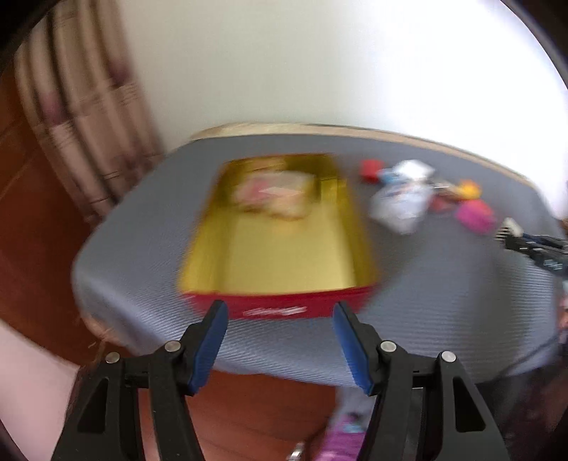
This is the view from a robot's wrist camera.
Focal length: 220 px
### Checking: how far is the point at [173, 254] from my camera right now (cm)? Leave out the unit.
27.1

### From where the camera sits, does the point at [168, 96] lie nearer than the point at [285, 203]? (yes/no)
no

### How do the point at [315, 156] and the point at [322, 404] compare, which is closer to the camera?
point at [315, 156]

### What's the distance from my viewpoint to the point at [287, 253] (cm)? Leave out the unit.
25.4

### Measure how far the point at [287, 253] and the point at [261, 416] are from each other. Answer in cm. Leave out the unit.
61.5

